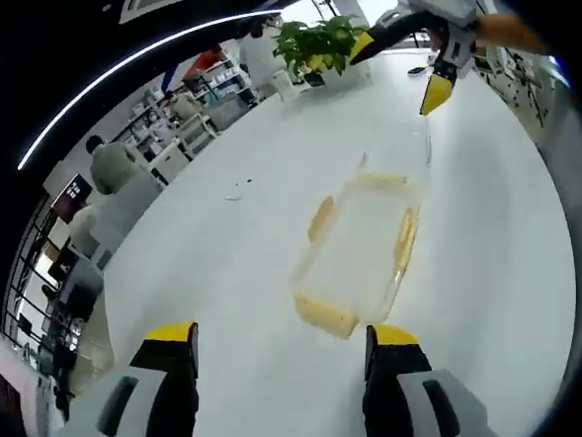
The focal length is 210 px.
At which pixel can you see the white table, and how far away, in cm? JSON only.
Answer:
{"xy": [217, 281], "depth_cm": 28.1}

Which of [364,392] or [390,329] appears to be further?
[364,392]

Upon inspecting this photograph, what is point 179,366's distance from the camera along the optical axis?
0.189 feet

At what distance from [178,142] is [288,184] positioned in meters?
2.808

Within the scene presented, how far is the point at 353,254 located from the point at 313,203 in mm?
109

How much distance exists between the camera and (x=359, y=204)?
0.263 meters

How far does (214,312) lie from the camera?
244 millimetres

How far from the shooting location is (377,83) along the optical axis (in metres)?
0.585

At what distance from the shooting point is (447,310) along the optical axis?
13.2 cm

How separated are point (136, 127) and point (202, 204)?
18.236ft

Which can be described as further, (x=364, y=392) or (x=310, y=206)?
(x=310, y=206)

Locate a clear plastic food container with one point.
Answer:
(361, 246)

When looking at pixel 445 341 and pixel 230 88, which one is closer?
pixel 445 341

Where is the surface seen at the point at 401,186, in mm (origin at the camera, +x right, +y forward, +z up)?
(148, 249, 44)

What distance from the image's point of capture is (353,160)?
0.331m

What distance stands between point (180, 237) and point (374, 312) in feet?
1.379

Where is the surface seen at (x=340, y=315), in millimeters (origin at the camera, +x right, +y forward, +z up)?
(47, 176, -90)

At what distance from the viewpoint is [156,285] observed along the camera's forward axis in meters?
0.351

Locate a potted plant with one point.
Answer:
[316,42]

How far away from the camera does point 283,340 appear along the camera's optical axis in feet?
0.603
